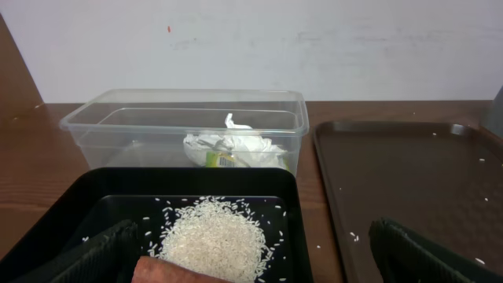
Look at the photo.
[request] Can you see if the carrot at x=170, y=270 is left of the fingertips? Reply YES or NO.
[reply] YES
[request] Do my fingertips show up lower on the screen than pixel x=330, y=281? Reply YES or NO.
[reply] NO.
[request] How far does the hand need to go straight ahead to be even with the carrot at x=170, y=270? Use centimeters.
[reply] Still 8.1 centimeters.
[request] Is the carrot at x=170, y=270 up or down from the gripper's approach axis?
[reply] It's down in the gripper's frame.
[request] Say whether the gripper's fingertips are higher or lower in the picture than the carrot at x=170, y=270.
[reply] The gripper's fingertips are higher in the picture.
